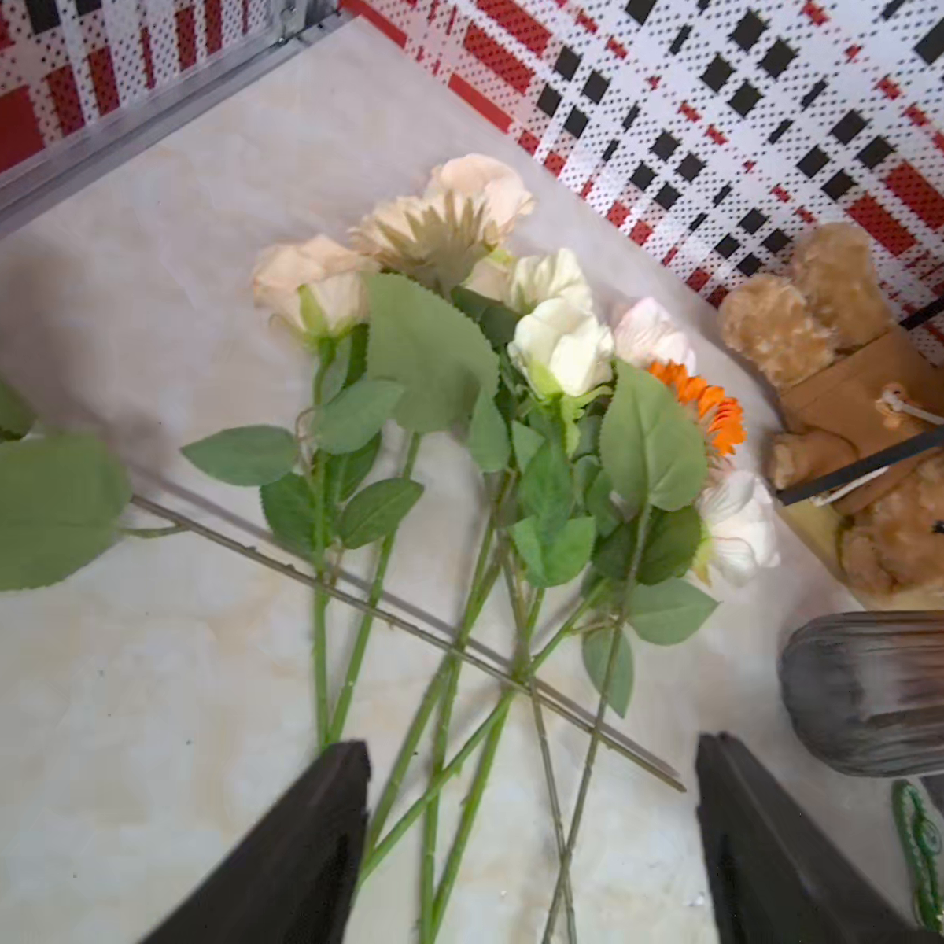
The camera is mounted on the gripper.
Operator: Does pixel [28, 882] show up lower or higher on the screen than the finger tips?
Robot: Lower.
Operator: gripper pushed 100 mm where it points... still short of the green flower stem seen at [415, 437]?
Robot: Yes.
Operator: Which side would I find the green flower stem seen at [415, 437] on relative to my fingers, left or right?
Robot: Left.
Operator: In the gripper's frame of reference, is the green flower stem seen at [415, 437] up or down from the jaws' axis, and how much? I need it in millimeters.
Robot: 46 mm down.
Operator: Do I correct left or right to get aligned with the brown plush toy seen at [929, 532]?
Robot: Right.
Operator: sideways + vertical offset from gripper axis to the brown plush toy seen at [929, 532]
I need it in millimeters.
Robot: 311 mm right; 143 mm down.
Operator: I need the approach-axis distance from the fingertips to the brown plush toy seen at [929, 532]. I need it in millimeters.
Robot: Approx. 285 mm.
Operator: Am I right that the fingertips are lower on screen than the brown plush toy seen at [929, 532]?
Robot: Yes.
